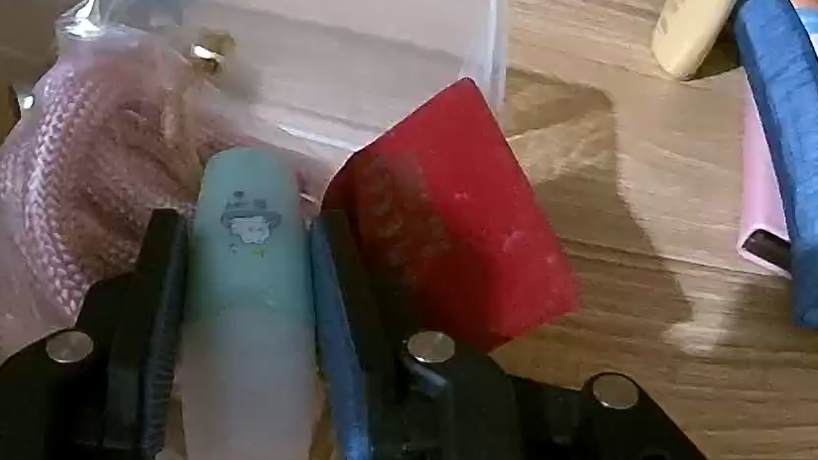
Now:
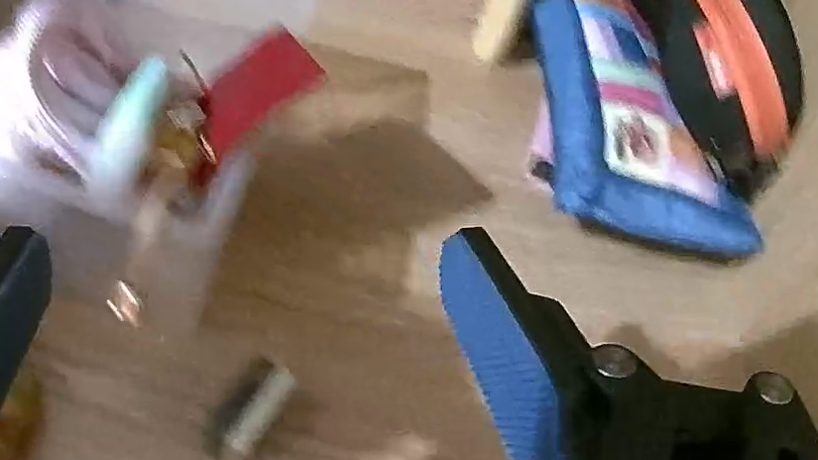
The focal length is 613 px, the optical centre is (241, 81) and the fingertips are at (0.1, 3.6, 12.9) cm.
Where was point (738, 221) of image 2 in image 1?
out of view
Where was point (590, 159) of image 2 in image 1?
out of view
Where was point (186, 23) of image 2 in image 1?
[295, 33]
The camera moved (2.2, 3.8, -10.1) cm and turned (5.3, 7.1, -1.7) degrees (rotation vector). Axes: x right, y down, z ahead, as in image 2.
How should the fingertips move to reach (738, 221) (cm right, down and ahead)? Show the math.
In image 1: out of view, so can't triangulate
Estimated depth: about 21.4 cm
Right of the camera: about 23.6 cm
Down from the camera: about 6.7 cm
From the fingertips = (right, down, depth) - fingertips = (23.6, 6.7, 21.4) - (0.1, 3.6, 12.9) = (23.5, 3.1, 8.5) cm
Between the fingers? no
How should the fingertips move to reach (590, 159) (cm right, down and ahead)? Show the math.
In image 1: out of view, so can't triangulate
Estimated depth: about 22.8 cm
Right of the camera: about 14.8 cm
Down from the camera: about 3.3 cm
From the fingertips = (right, down, depth) - fingertips = (14.8, 3.3, 22.8) - (0.1, 3.6, 12.9) = (14.7, -0.3, 9.9) cm
Between the fingers? no
